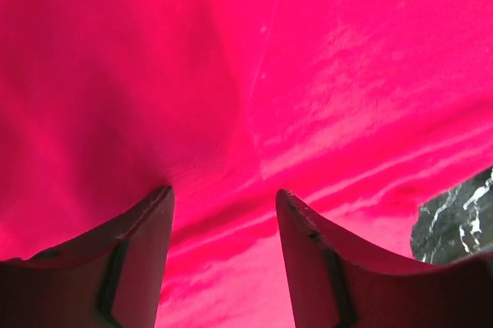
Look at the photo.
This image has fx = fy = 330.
Prompt: remaining TCP advance to the red cloth at [234, 75]? No need to be exact.
Response: About 34 millimetres

